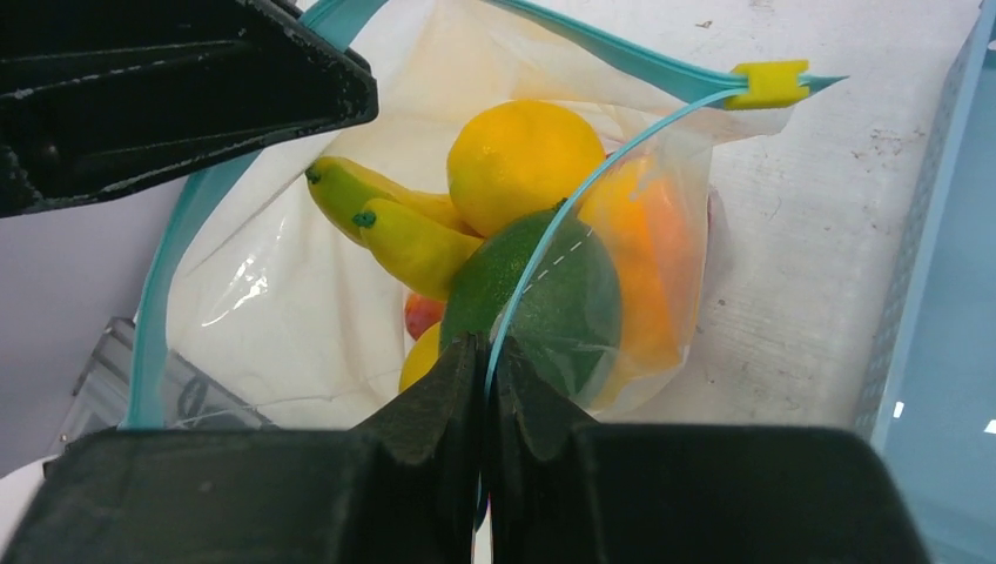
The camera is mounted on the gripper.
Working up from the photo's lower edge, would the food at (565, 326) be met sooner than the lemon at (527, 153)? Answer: yes
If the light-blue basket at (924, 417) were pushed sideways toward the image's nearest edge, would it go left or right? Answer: right
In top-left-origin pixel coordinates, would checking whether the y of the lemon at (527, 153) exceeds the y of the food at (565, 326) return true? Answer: no
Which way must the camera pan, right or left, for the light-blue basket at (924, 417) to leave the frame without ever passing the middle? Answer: left
